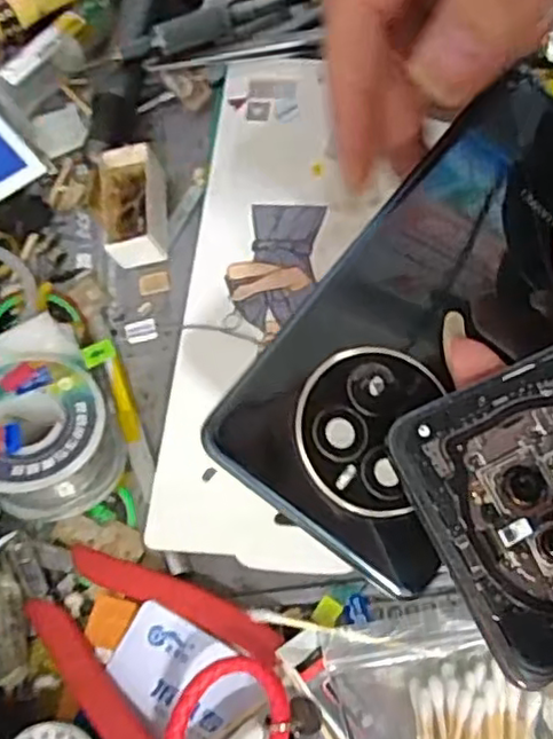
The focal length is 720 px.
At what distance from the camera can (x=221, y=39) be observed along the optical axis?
37.5 cm

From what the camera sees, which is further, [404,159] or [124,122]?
[124,122]

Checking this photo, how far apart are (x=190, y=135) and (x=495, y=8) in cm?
19.5

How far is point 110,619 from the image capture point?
0.265 m

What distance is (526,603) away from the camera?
16.0 centimetres

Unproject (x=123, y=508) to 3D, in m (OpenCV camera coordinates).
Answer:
(-0.059, 0.057, 0.291)

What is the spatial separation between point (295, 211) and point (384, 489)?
6.73 inches

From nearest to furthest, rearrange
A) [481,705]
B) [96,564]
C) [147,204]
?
[481,705]
[96,564]
[147,204]

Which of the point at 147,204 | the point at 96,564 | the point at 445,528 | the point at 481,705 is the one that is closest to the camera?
the point at 445,528

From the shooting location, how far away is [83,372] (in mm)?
285

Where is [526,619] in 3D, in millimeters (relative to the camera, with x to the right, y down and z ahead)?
(60, 60, 159)

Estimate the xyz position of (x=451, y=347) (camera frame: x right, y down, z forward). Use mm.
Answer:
(48, -5, 195)

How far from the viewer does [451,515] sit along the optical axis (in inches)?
6.61

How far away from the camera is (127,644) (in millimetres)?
257

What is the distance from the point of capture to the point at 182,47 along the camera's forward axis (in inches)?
14.58

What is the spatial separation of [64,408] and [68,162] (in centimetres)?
14.0

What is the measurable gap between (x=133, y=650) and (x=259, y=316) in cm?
13.9

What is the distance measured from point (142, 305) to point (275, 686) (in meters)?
0.178

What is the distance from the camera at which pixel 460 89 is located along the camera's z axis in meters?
0.201

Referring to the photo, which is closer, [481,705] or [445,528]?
[445,528]

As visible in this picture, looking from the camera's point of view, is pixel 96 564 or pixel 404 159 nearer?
pixel 404 159

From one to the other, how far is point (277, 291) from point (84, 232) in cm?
9.8

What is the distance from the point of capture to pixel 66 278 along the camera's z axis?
34.8 cm
